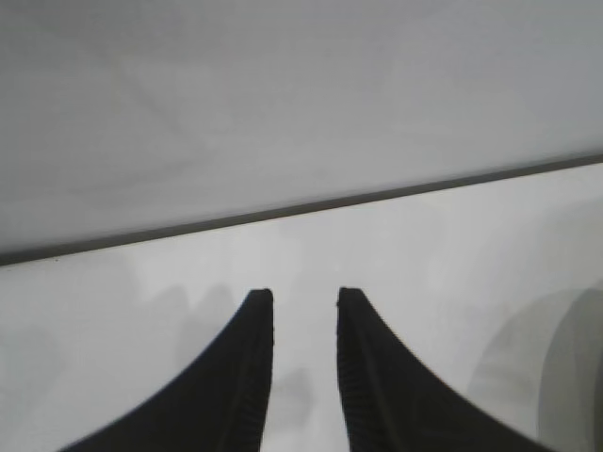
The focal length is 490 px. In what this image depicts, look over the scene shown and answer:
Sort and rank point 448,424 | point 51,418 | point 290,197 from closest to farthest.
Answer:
point 448,424 < point 51,418 < point 290,197

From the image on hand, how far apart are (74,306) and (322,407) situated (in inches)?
5.06

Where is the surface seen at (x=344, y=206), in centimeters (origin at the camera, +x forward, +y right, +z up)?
(29.5, 2.2, 0.4)

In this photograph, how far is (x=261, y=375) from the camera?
9.4 centimetres

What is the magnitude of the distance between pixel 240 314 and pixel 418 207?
220 mm

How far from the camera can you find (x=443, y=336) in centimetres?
28.3

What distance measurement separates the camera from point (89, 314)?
22.4 cm

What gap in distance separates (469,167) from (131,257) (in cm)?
22.1

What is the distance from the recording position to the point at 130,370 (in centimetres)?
22.3

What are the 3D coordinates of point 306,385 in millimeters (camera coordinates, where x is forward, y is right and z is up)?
(248, 0, -87)

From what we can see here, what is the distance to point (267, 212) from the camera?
275 mm

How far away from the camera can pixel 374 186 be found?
30.5 cm

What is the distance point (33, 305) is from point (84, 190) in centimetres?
5.5

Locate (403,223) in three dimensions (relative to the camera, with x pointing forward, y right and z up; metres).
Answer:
(0.298, 0.059, -0.006)

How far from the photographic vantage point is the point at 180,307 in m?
0.238

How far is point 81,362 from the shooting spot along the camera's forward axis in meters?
0.217

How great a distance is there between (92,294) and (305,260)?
0.352 feet

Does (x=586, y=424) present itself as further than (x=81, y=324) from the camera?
Yes

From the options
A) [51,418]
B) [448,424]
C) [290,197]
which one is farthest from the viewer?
[290,197]

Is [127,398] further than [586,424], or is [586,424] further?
[586,424]

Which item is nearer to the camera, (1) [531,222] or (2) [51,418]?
(2) [51,418]

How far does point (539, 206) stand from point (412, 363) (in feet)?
0.963

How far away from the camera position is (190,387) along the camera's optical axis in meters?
0.077
